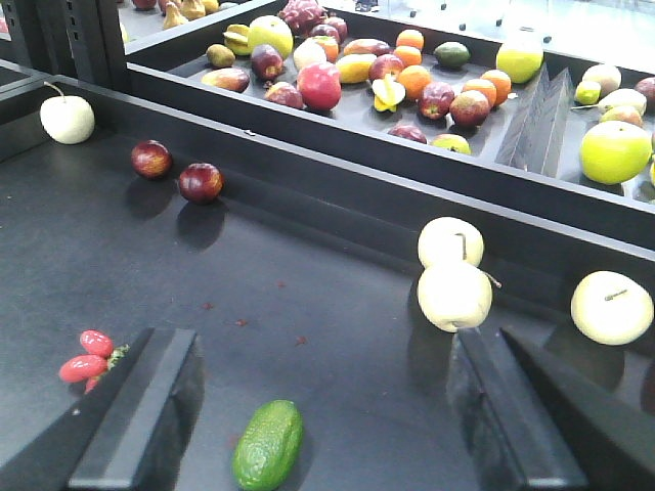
- When you look at this picture and think about how far things are from the camera, which would you say is nearer, the pale yellow fruit at pixel (454, 296) or the black shelf at pixel (308, 256)? Answer in a sentence.
- Between the black shelf at pixel (308, 256) and the pale yellow fruit at pixel (454, 296), the nearer to the camera turns out to be the pale yellow fruit.
- Let me know the depth of the spot at (303, 237). Give it in m. Roughly is fine. Answer in a sentence.
- From where the picture was taken, the spot at (303, 237) is about 0.73 metres away.
- camera to the spot at (570, 78) longer than camera to the spot at (258, 461)? Yes or no?
- yes
- Give me the depth of the spot at (367, 389). Give it in m. Roughly is fine. Answer in a sentence.
- The spot at (367, 389) is at a depth of 0.53 metres.
- Compare the depth of the spot at (548, 108) and the spot at (8, 295). Which is farther? Answer in a sentence.
- Of the spot at (548, 108) and the spot at (8, 295), the one sitting further away is the spot at (548, 108).
